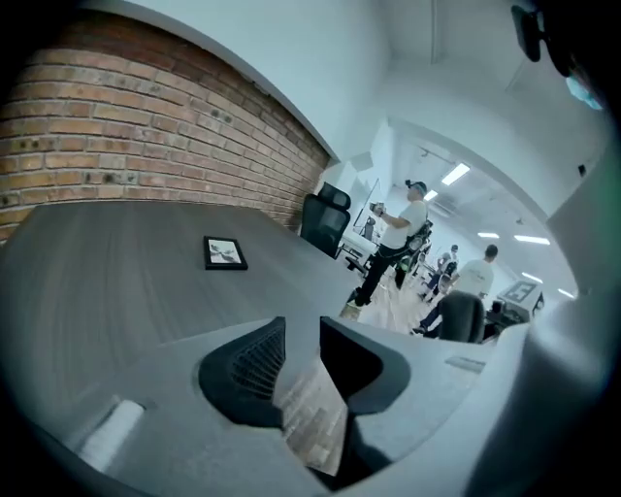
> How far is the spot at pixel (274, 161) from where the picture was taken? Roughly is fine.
0.9 metres
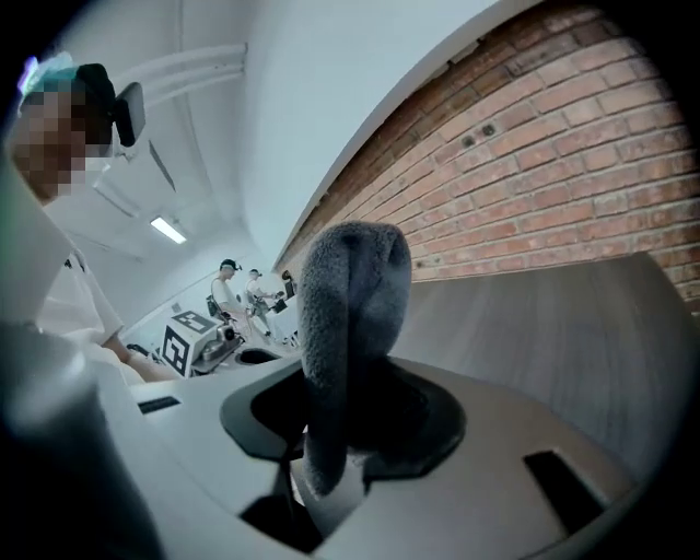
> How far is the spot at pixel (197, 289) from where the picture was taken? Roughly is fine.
3.2 metres
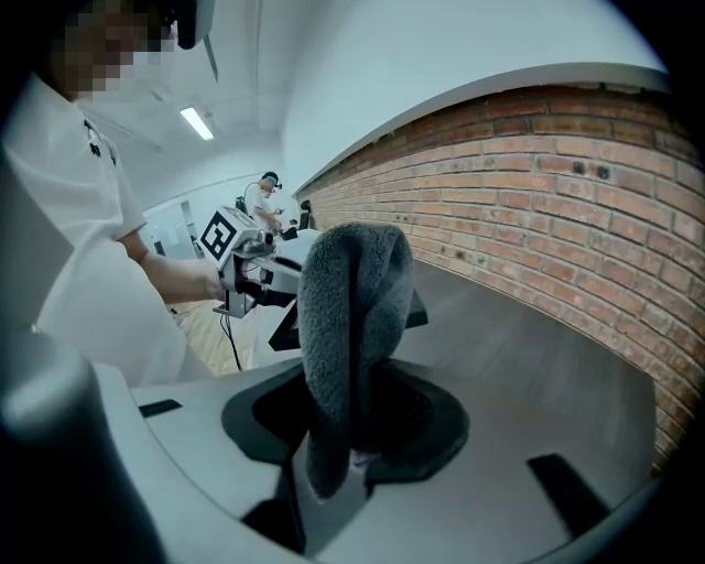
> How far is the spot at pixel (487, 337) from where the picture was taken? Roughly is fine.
0.4 metres
